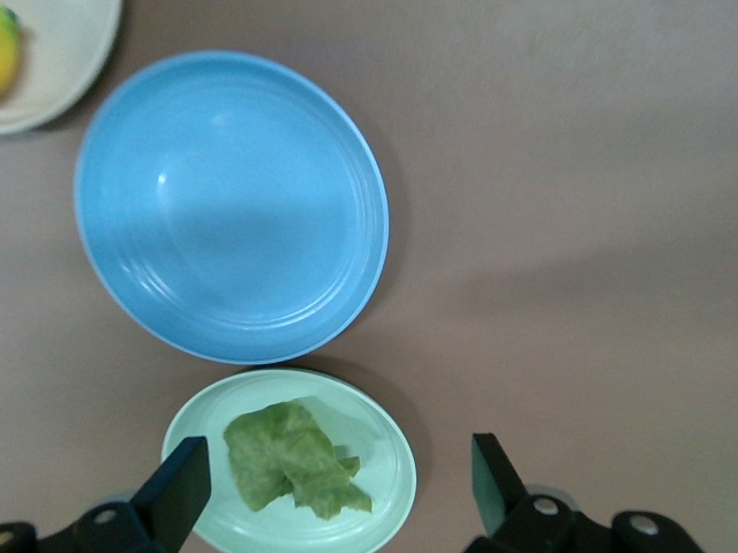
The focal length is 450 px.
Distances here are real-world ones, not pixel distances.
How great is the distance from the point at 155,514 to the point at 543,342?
281 mm

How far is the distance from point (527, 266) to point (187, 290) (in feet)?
0.79

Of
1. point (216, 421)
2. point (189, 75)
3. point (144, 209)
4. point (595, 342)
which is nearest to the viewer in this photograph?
point (189, 75)

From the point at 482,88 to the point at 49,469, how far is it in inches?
18.32

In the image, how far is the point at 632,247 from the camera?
30.2cm

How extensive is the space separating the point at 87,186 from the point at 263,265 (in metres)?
0.12

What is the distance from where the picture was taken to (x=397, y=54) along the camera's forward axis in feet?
0.88

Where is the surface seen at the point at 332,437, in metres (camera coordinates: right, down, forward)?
(-0.031, 0.124, 0.349)

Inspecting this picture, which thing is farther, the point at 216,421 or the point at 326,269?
the point at 216,421

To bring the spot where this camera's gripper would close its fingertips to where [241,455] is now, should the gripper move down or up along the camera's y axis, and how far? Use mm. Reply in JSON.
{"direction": "down", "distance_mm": 77}

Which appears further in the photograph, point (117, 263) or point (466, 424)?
point (466, 424)

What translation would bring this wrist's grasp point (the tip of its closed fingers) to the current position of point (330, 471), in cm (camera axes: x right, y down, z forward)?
(-2.1, 8.7, 17.3)

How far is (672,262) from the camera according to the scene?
30.4 cm

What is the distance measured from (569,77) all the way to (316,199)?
0.567 feet

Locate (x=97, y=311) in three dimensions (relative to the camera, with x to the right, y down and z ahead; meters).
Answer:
(-0.207, 0.025, 0.334)

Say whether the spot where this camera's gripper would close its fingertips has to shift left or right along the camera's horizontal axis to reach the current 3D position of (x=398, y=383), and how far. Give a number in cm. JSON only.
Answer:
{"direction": "right", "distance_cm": 3.1}

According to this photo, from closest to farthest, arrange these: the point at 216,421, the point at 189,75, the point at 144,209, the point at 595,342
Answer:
the point at 189,75 → the point at 144,209 → the point at 595,342 → the point at 216,421

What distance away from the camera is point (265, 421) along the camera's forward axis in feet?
1.11

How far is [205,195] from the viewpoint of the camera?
295mm

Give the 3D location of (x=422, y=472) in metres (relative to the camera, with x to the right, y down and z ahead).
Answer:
(0.042, 0.162, 0.371)

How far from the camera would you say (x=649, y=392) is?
1.105ft

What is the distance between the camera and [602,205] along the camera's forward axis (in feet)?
0.96

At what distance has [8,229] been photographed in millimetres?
315

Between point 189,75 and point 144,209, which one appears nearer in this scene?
point 189,75

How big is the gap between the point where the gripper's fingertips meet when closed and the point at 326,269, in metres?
0.15

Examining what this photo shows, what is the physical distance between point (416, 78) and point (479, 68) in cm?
3.8

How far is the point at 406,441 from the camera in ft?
1.07
